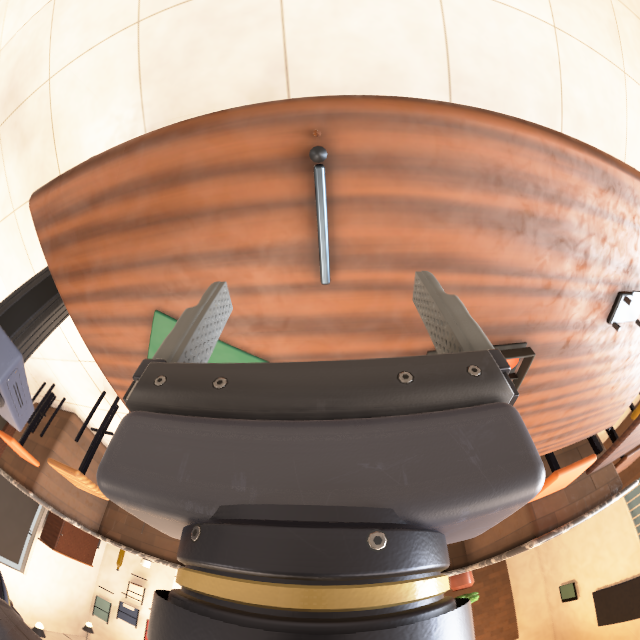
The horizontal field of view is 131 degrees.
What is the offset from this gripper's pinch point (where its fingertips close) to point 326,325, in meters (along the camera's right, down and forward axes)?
(0.008, 0.025, 0.186)

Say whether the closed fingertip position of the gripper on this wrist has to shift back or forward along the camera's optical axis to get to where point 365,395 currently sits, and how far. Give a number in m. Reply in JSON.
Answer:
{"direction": "back", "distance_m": 0.096}

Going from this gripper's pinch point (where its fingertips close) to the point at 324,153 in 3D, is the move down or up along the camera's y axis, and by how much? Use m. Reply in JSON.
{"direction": "up", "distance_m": 0.127}

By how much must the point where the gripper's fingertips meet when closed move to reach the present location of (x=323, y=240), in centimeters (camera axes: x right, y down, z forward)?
(0.3, -6.2, 11.0)

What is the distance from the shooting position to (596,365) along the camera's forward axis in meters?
0.40

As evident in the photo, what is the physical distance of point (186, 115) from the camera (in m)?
0.79

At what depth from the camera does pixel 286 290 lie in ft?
1.05

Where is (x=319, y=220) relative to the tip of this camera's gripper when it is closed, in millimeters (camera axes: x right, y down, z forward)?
(-1, -79, 98)

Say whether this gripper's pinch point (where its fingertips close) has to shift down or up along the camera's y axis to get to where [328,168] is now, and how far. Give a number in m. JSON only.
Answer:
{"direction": "up", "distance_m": 0.128}

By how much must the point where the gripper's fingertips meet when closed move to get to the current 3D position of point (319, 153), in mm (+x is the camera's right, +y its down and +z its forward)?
(-1, -126, 50)

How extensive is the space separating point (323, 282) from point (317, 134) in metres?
0.15

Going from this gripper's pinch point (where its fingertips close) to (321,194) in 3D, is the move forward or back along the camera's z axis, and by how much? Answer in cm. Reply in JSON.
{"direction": "forward", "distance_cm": 8.2}

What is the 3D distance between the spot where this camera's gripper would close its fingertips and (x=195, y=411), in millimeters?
111

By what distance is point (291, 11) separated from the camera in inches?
21.93

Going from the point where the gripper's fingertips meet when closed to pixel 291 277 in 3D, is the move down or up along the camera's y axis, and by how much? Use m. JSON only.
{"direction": "up", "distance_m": 0.030}

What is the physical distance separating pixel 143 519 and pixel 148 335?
37.6cm

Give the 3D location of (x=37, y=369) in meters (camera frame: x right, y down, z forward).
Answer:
(-2.735, 0.479, 1.692)

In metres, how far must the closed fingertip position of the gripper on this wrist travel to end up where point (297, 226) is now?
0.14

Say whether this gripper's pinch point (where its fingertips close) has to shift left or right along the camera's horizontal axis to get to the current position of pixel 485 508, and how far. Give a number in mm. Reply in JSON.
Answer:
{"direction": "right", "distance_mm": 33}
